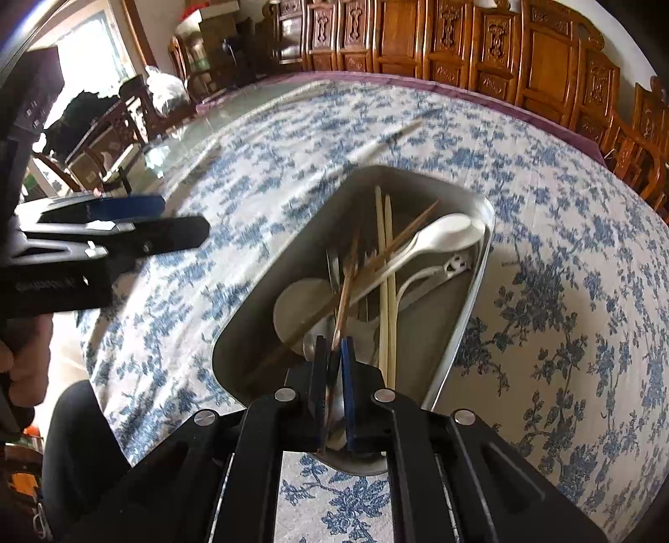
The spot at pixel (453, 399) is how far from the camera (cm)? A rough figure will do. 15cm.
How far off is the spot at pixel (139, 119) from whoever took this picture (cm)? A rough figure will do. 99cm.
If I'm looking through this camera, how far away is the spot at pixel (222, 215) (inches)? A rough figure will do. 11in.
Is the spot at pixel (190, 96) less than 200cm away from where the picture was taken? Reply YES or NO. YES.
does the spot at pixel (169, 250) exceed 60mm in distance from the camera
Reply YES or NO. YES.
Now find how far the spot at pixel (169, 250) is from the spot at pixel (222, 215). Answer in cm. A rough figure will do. 20cm.
